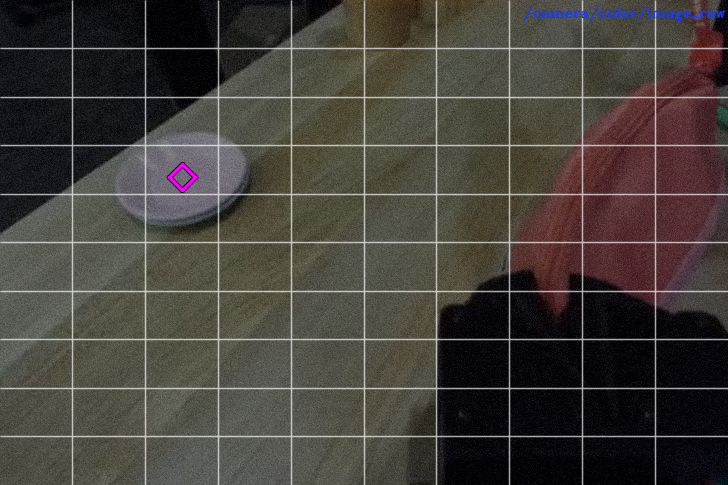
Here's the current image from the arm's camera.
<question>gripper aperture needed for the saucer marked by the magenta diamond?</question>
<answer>Approximately 3.2 inches</answer>
